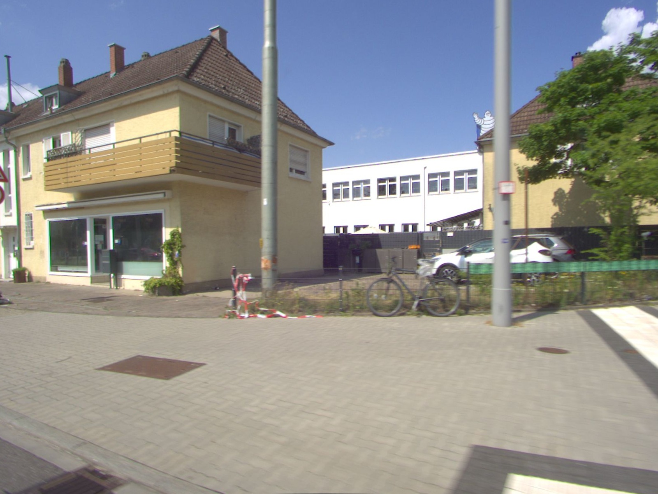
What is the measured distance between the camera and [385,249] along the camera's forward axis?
2091 centimetres

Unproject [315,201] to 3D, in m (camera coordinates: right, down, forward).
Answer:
(-0.66, -2.16, 19.73)

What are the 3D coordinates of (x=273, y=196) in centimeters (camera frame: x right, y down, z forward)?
(-121, -106, 877)

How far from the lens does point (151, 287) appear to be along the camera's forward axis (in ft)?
39.2

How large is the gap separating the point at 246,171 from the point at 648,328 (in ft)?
37.4

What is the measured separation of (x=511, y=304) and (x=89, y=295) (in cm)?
1183

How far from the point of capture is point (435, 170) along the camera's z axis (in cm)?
4379

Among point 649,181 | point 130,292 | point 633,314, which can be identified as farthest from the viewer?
point 130,292

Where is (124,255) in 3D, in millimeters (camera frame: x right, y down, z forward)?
(-7334, 299, 14363)

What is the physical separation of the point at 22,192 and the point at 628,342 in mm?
21628

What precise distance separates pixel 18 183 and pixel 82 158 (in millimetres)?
6687

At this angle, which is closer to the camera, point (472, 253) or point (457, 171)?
point (472, 253)

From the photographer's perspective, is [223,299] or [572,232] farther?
[572,232]

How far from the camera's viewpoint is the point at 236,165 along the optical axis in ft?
43.8

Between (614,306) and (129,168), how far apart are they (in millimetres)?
12982

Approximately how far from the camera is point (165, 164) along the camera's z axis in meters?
11.4

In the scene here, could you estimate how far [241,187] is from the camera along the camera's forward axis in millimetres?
14481

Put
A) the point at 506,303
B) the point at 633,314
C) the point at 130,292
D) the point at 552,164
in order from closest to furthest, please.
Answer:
the point at 506,303 < the point at 633,314 < the point at 130,292 < the point at 552,164

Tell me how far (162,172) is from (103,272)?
6.34m

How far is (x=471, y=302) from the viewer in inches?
317

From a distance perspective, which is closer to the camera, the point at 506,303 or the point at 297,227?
the point at 506,303

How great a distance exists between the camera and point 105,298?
11590mm

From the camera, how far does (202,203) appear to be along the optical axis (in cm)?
1337
